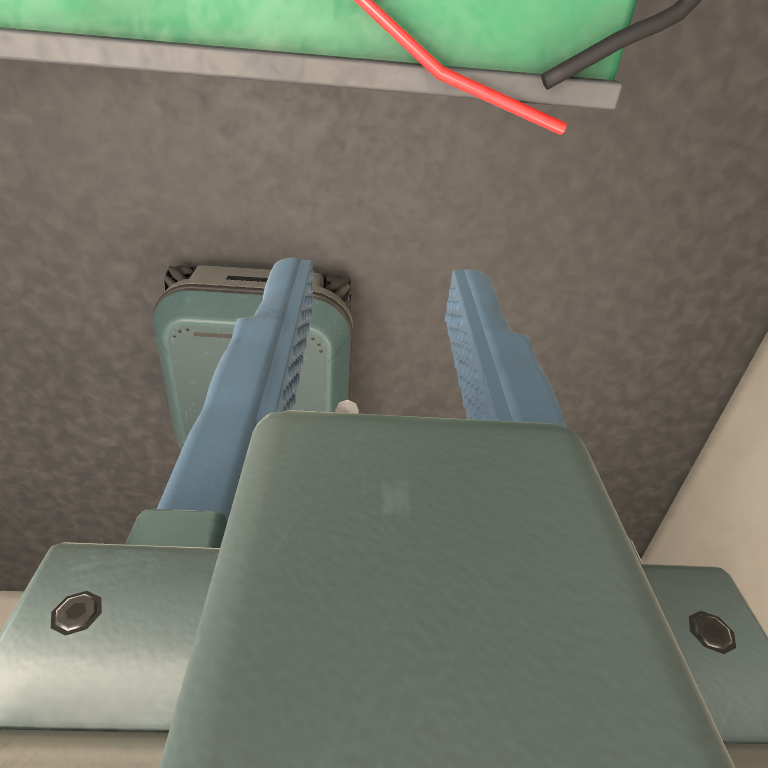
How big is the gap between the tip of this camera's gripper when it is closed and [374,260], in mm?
1313

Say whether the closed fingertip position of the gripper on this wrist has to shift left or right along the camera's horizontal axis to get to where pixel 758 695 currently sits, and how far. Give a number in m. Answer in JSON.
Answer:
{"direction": "right", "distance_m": 0.038}

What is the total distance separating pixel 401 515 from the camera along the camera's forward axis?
41 millimetres

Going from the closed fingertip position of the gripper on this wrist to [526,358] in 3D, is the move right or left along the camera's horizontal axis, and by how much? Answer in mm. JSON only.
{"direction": "right", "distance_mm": 33}

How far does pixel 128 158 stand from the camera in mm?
1289

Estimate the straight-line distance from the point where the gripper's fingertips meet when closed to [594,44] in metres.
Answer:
0.49

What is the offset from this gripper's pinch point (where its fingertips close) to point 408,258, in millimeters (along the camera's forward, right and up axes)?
(1277, 65, 302)

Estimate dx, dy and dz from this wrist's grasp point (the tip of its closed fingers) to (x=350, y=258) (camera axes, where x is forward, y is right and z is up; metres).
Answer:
(1.275, -0.087, 0.301)

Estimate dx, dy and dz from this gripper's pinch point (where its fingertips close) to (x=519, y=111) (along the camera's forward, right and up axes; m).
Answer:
(0.369, 0.133, 0.237)

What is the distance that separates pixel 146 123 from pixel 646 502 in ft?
6.46

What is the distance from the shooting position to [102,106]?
4.019ft

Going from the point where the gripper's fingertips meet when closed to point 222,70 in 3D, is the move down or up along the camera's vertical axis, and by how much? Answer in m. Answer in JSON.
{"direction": "up", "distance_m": 0.268}

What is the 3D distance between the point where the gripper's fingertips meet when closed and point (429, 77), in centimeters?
44.8

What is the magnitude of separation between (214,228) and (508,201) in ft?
2.43

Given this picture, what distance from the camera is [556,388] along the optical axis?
169.7 centimetres

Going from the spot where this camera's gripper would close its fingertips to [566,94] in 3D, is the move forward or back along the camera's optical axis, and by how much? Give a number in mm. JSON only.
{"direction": "forward", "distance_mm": 368}

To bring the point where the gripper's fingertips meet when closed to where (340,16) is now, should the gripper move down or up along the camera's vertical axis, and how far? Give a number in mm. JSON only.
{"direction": "up", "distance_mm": 314}

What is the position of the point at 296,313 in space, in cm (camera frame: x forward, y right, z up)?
(13.3, -2.1, 1.7)

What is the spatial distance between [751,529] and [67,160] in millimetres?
2082

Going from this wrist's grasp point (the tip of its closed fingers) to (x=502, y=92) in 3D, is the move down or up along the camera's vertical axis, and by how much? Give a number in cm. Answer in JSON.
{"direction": "up", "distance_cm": 25.5}
